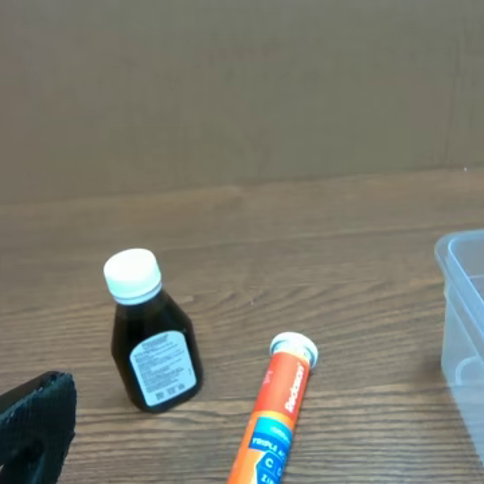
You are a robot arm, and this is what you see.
Q: how far forward along the tool axis is the orange tube near (x=268, y=441) relative to the finger tips
A rough figure will do.
A: 10 centimeters
Q: On which side, left or right, of the fingers is the dark bottle near (x=153, y=344)?
A: Left
Q: Horizontal and vertical move so the jaws point at the orange tube near (x=268, y=441)? A rough figure will do.
A: 1 centimeter left, 13 centimeters down
Q: Measured only along the gripper's pointing direction, how far away from the fingertips is the white cap near (x=133, y=274)? A rough figure will do.
A: 15 centimeters
